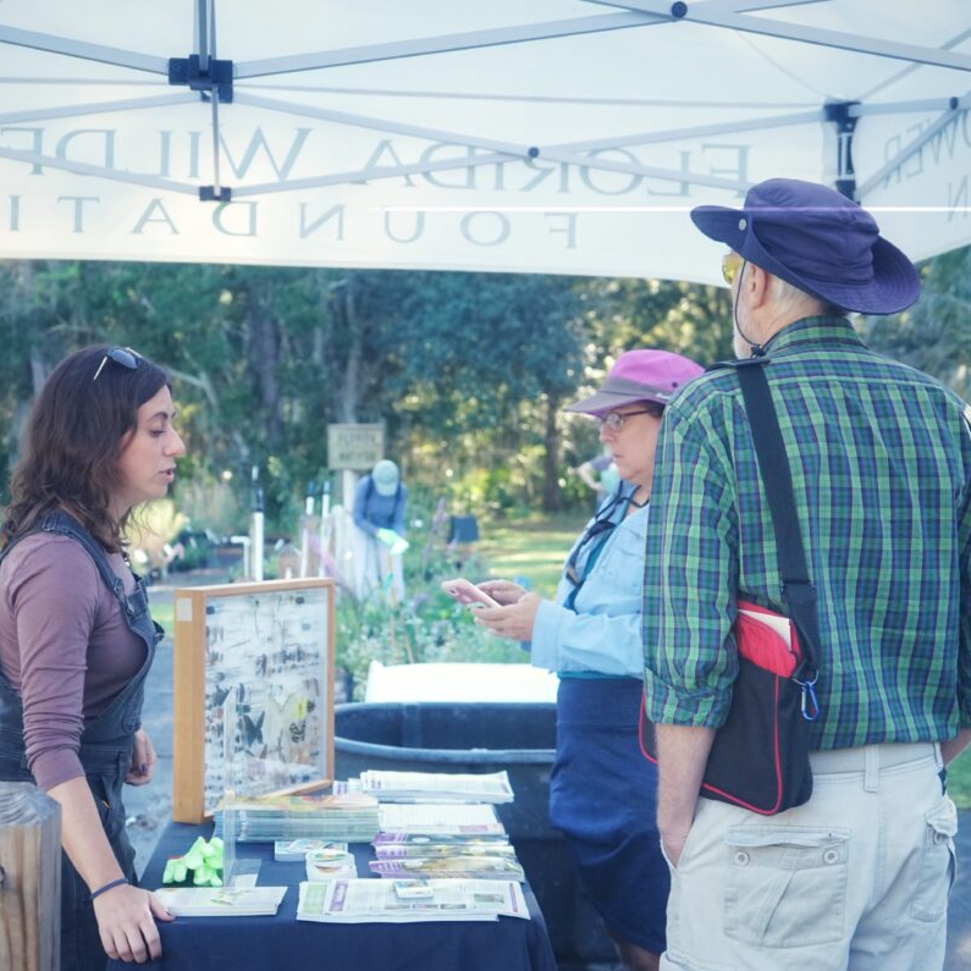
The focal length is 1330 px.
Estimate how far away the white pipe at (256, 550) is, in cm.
499.2
